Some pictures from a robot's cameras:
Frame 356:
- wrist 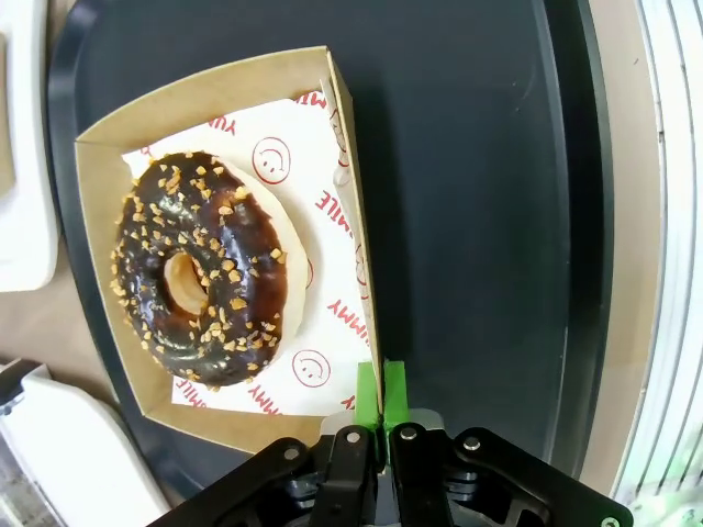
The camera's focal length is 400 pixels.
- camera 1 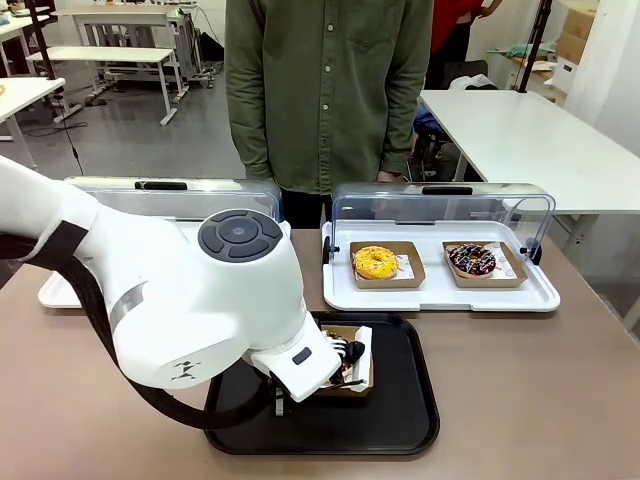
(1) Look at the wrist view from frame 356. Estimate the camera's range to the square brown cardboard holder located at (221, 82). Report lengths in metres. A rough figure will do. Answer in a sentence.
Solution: The camera is separated from the square brown cardboard holder located at (221, 82) by 0.12 meters.
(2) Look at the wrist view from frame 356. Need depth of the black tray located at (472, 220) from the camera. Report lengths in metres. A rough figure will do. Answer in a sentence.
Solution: The estimated depth of the black tray located at (472, 220) from the camera is 0.15 meters.
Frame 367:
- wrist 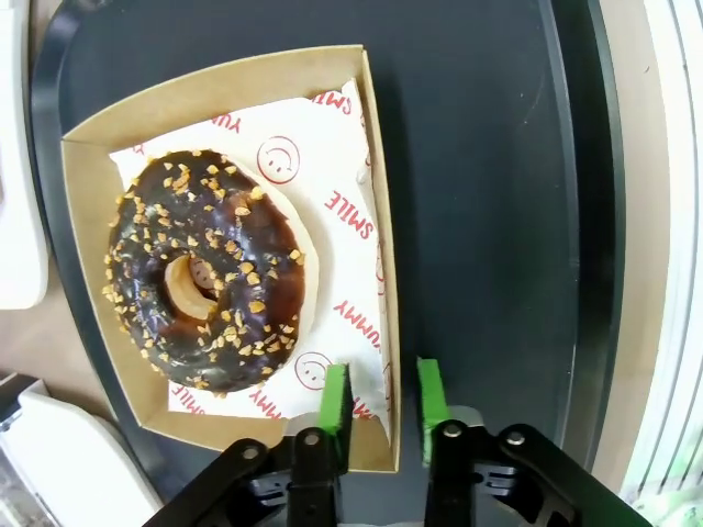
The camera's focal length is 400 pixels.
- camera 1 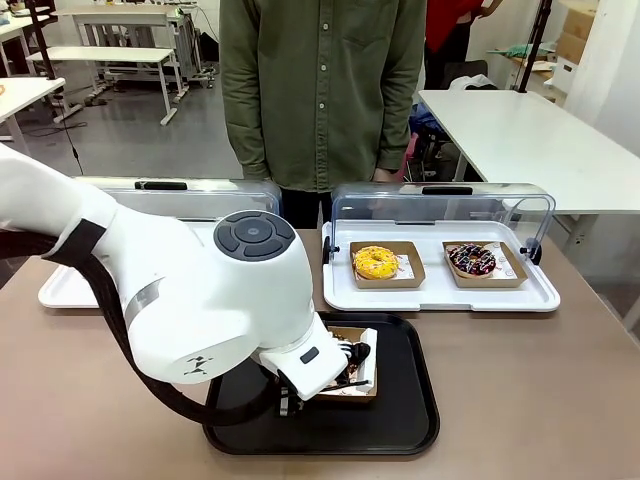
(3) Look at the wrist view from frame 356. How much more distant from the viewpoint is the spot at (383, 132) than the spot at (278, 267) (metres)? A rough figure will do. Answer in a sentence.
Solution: The difference in camera distance, the spot at (383, 132) minus the spot at (278, 267), is 0.02 meters.
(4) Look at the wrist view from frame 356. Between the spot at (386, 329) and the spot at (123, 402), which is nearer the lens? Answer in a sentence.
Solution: In the comparison between the spot at (123, 402) and the spot at (386, 329), the closer to the camera is the spot at (386, 329).
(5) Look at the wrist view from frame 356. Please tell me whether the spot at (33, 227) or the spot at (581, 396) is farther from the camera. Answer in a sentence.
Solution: Measured from the camera, the farther of the spot at (33, 227) and the spot at (581, 396) is the spot at (33, 227).
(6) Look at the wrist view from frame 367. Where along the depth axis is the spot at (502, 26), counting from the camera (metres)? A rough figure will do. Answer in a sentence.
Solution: The camera is separated from the spot at (502, 26) by 0.12 meters.
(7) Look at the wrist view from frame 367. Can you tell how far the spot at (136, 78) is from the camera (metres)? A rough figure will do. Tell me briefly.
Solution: The spot at (136, 78) is at a depth of 0.16 meters.
